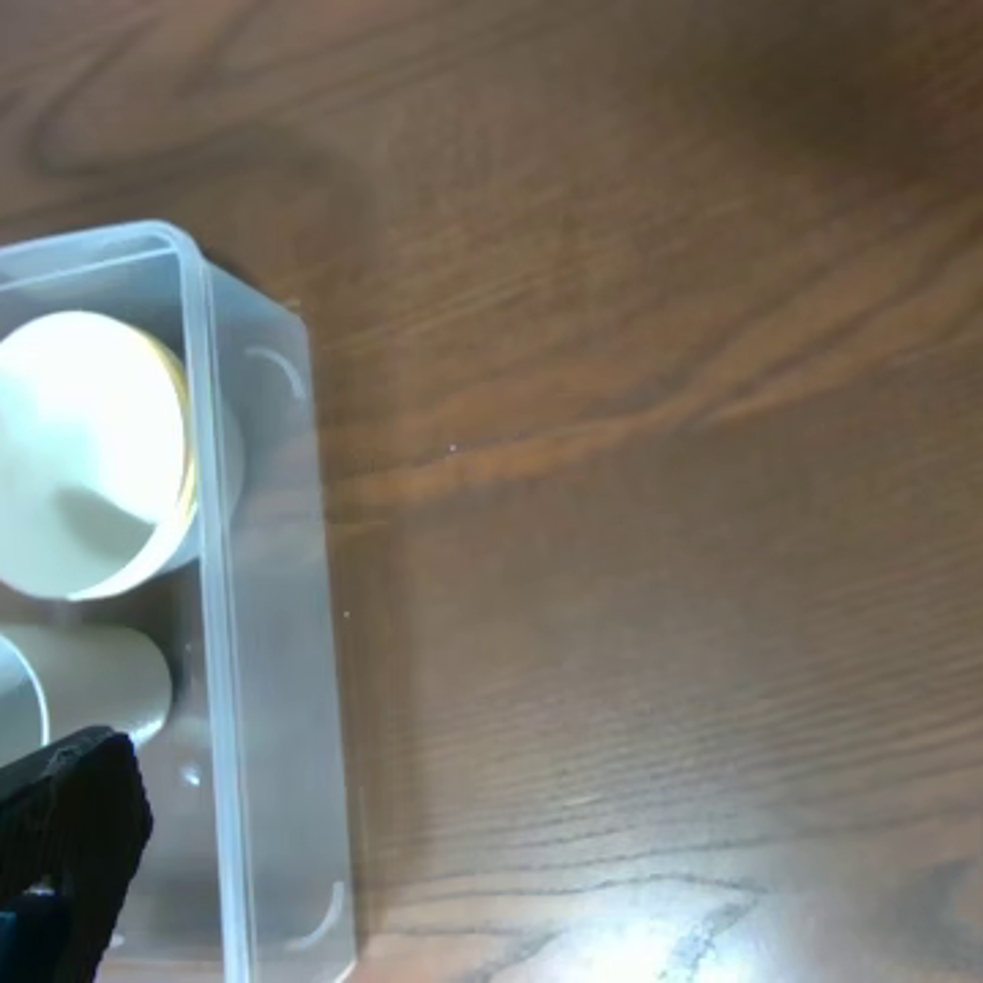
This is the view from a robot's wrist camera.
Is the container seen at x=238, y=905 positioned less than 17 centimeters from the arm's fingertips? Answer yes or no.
No.
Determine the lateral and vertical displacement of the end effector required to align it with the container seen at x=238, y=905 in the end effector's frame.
10.7 centimeters left / 17.8 centimeters down.
